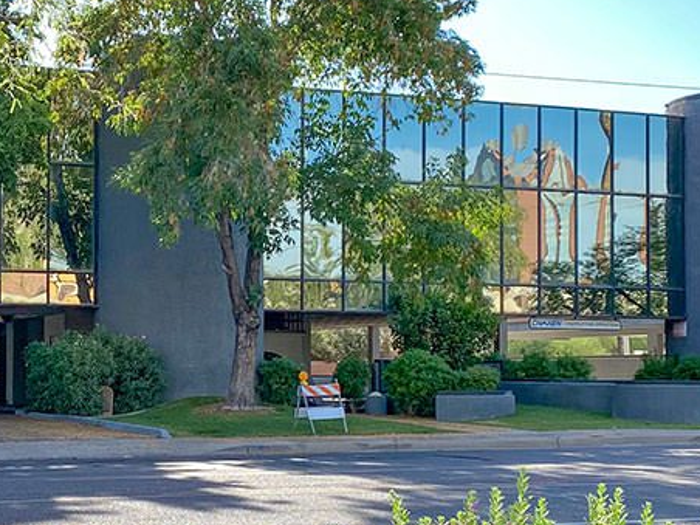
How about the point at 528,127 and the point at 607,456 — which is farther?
the point at 528,127

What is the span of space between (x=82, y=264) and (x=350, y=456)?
39.8ft

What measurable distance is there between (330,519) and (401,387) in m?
18.1

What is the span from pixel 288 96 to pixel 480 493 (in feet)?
43.9

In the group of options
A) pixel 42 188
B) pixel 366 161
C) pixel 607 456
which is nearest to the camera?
pixel 607 456

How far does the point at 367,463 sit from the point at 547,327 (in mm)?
19600

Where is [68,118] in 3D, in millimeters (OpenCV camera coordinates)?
(-5692, -2914, 26942)

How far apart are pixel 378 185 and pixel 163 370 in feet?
23.6

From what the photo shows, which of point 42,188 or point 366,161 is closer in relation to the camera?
point 366,161

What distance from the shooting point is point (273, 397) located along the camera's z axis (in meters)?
29.6

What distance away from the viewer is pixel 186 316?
3068 cm

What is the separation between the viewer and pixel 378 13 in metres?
22.4

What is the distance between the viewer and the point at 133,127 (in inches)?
917

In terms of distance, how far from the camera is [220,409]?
90.9 feet

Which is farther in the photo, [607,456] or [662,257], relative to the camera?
[662,257]

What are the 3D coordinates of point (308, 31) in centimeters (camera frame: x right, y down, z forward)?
(-71, -401, 2343)

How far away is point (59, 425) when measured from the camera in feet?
87.3

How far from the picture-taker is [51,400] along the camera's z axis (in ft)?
94.4

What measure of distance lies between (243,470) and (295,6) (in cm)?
924

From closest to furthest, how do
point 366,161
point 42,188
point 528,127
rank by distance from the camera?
point 366,161 < point 42,188 < point 528,127

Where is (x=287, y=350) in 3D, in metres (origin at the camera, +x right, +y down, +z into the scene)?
(-1.65, 2.28, 35.45)

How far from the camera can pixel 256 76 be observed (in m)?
23.3

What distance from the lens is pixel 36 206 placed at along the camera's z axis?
3111 centimetres
